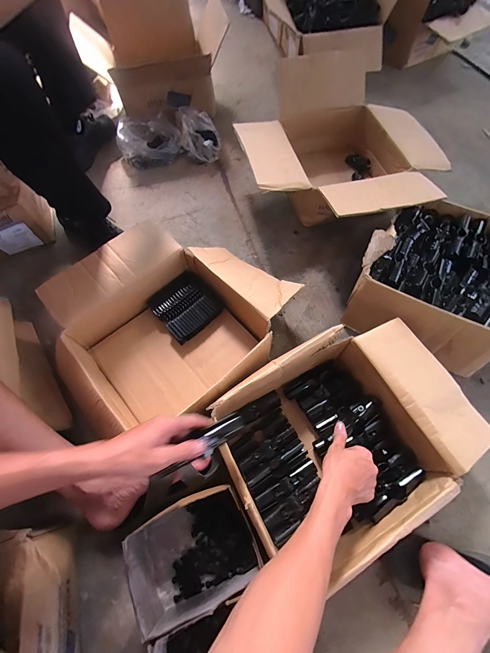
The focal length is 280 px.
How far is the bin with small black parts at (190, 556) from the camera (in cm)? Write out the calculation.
Opposite edges: (129, 592), (249, 532)
True size ≈ 22.7 cm
Size in pixels = √((249 − 129)² + (592 − 532)²) = 134 px
Depth = focal length × true size / size in pixels = 280 × 22.7 / 134 = 47.4 cm
